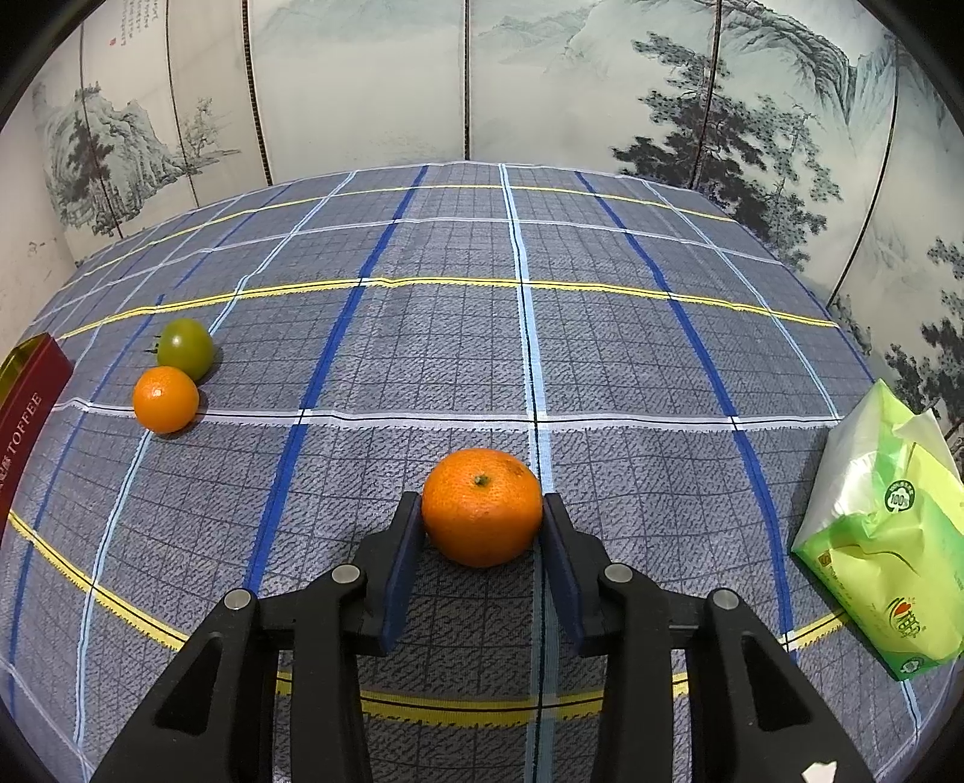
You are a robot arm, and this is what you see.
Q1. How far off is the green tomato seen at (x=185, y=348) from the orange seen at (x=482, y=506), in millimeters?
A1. 176 millimeters.

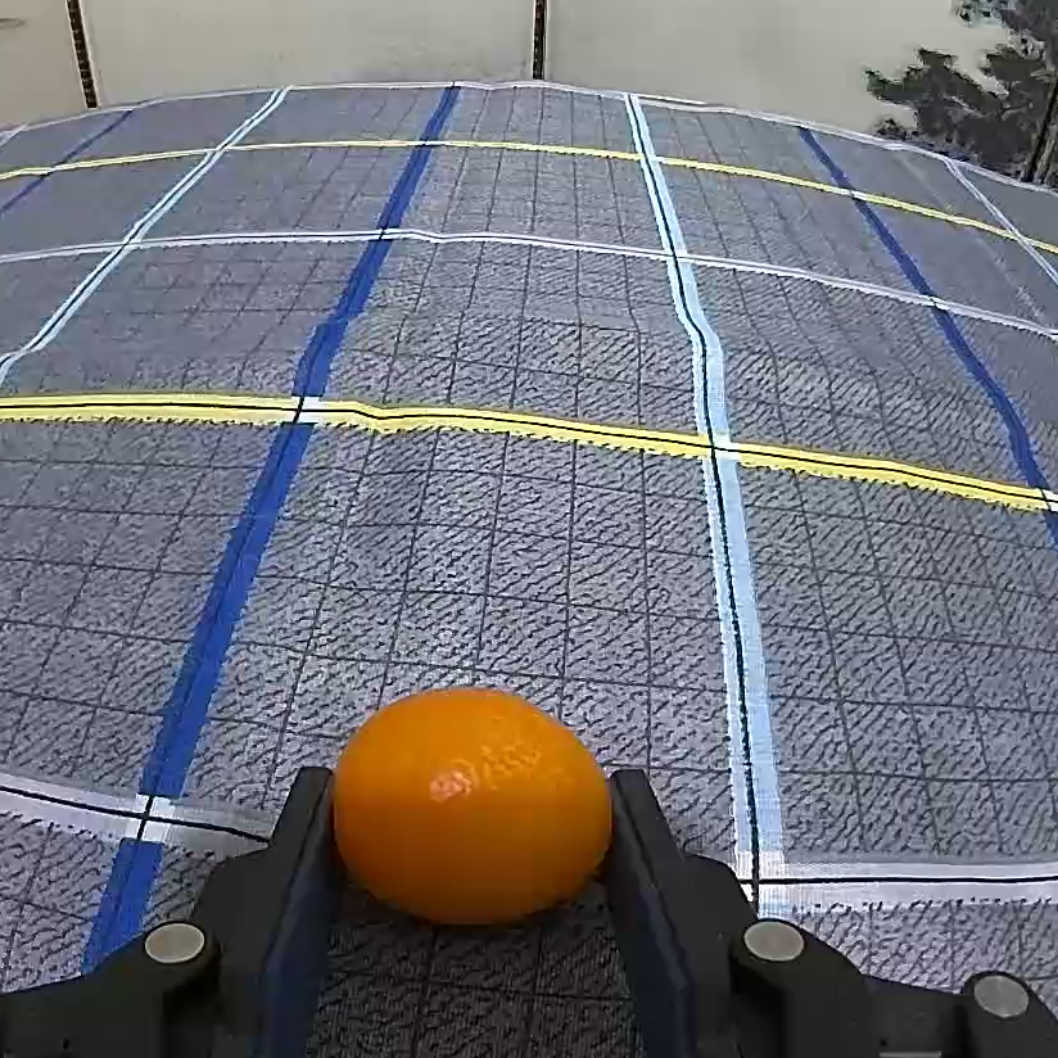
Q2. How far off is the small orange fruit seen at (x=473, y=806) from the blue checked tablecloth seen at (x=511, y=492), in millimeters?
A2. 93 millimeters.

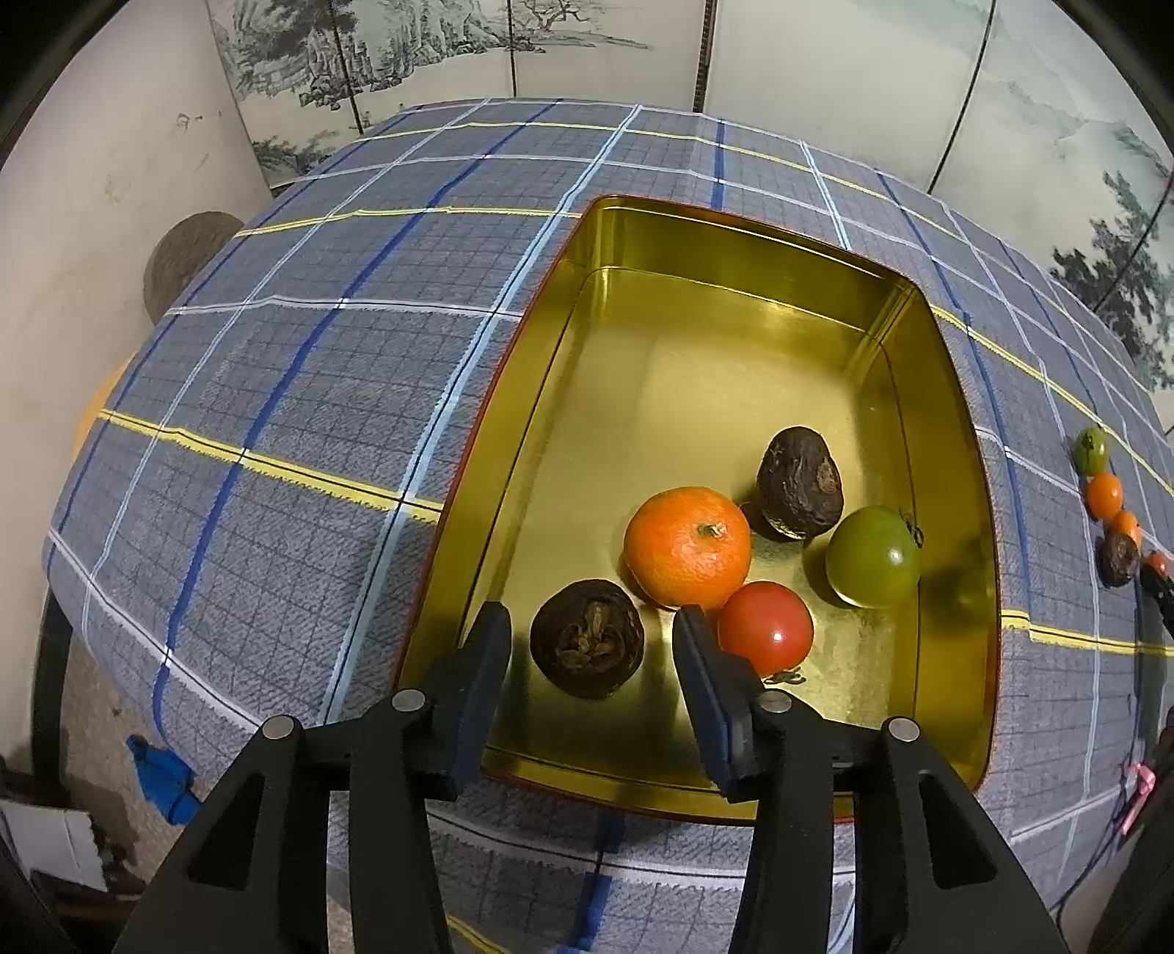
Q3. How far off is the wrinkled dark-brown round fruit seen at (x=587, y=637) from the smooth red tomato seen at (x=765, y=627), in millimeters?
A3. 52 millimeters.

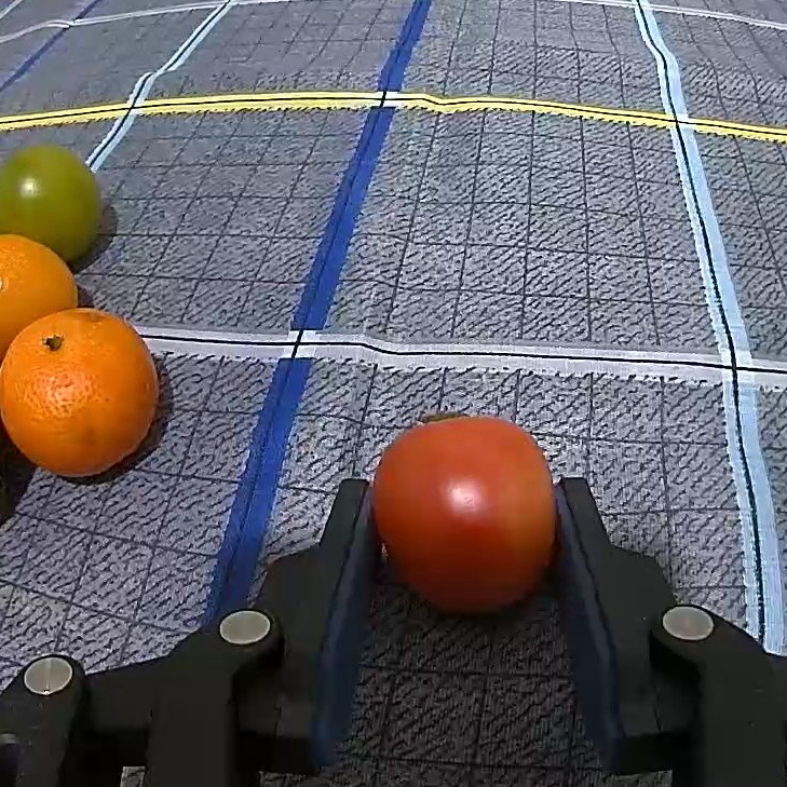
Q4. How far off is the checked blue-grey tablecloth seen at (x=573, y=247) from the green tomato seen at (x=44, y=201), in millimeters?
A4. 148 millimeters.

